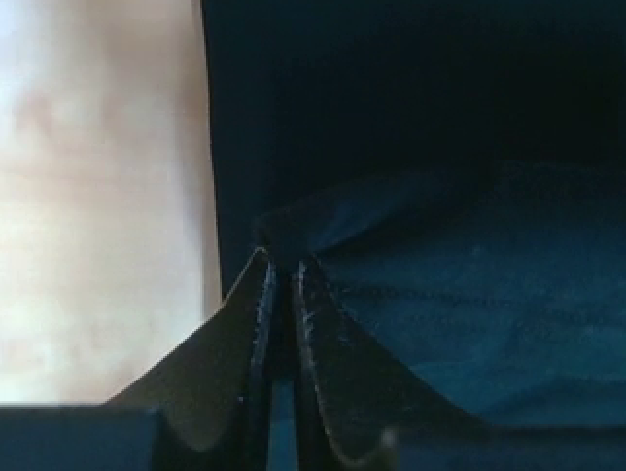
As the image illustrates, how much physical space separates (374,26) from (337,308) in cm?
9.5

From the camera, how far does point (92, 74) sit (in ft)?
0.57

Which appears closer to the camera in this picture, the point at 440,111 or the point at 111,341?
the point at 440,111

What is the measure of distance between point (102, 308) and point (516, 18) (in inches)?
5.46

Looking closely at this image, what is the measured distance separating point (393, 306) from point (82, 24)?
0.10 metres

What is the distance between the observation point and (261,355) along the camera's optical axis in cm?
9.5

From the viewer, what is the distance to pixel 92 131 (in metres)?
0.18

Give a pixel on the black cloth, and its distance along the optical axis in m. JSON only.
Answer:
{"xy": [529, 279], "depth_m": 0.181}

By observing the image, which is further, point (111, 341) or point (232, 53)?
point (111, 341)

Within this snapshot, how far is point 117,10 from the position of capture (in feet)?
0.54

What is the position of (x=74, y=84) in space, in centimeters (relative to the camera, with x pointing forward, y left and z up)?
(17.4, 5.6, 3.5)

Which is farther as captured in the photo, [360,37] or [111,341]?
[111,341]

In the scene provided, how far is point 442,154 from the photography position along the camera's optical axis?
0.690ft

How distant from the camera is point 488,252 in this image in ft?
0.57

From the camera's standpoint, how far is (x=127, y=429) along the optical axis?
0.03 metres

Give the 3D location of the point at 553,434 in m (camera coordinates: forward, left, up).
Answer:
(0.034, -0.010, -0.009)

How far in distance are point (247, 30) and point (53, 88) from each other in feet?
0.16

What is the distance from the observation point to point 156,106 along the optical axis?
0.601ft
